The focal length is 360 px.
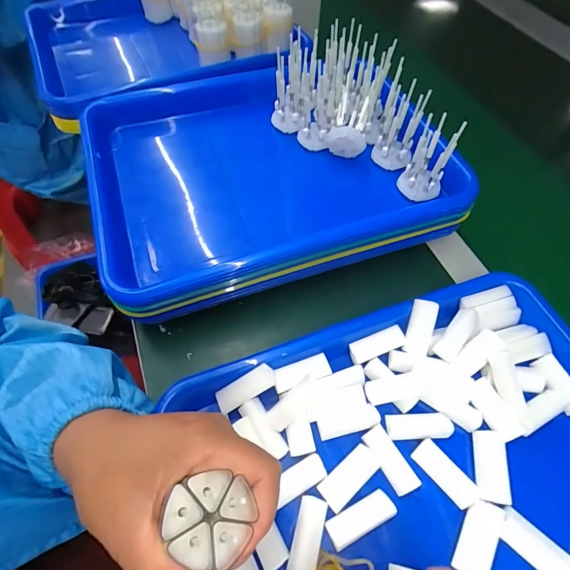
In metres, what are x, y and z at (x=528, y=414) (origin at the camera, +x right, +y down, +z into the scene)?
(0.182, 0.097, 0.266)

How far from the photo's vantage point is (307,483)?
0.25 m

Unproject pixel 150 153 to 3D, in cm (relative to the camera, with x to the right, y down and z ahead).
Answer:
(-14.3, -14.1, 38.1)

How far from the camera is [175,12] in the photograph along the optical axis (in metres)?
0.51

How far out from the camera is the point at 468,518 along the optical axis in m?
0.24

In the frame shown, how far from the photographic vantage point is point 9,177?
0.84 m

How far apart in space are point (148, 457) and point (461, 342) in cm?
24.5

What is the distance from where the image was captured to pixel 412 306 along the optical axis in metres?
0.29

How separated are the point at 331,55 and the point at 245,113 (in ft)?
0.36

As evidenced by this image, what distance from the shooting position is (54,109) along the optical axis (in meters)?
0.39

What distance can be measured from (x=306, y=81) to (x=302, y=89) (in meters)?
0.02

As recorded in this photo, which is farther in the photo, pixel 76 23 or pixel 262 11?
pixel 76 23

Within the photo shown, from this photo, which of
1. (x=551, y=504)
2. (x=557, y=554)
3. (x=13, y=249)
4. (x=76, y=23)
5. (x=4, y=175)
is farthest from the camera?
(x=13, y=249)

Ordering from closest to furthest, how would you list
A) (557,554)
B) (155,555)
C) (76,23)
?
(155,555) → (557,554) → (76,23)

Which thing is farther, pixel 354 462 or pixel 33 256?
pixel 33 256

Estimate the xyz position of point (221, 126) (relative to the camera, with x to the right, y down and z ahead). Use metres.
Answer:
(-0.073, -0.183, 0.412)

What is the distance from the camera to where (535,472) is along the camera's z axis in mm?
293

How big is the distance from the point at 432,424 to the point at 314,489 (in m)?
0.10

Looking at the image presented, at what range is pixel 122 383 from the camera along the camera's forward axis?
0.807ft

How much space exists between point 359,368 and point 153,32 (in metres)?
0.58

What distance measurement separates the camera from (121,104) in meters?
0.37

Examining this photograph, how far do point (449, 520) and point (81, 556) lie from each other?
0.24m

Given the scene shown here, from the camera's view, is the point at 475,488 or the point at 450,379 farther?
the point at 450,379
